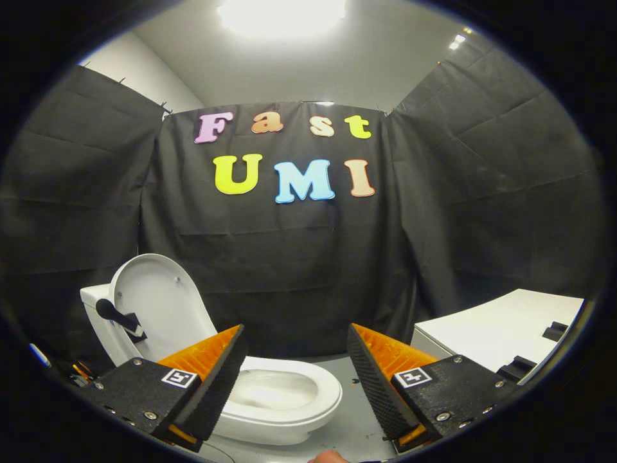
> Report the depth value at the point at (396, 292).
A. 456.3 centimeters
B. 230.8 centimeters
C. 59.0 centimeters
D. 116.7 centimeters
D
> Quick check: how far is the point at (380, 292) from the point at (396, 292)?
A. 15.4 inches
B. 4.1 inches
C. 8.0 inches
B
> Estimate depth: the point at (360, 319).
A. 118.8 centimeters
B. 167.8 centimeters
A
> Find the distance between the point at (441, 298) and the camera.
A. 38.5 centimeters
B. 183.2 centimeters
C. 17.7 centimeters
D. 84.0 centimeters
D
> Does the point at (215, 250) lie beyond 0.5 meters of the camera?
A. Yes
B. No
A
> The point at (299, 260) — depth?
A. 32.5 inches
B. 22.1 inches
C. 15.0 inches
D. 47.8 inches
D
